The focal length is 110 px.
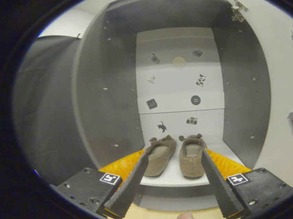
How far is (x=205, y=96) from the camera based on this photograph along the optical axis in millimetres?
385

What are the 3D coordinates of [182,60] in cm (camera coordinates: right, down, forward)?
(13.5, -22.9, 38.9)

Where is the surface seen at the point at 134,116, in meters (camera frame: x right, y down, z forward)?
(-0.046, 0.032, 0.425)

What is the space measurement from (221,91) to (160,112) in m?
0.269

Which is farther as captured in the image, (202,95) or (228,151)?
(202,95)

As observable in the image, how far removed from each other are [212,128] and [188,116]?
0.122 metres

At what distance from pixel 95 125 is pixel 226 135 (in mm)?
448

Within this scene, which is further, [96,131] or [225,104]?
[225,104]

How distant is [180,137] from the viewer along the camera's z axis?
0.432 m

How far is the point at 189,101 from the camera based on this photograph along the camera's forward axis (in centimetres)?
40.8

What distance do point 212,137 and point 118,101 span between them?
40.3 cm

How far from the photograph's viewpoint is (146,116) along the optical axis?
46.8 centimetres

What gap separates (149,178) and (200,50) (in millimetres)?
549

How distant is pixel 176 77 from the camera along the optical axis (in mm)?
408

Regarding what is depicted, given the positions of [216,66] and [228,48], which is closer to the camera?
[228,48]

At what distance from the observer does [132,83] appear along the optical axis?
414 mm

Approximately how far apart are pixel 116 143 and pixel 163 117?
239 mm

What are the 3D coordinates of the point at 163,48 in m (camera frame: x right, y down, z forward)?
(0.054, -0.303, 0.402)

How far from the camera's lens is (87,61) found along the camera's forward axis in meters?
0.188

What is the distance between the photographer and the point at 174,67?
40.3 cm

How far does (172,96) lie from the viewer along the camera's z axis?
425 mm
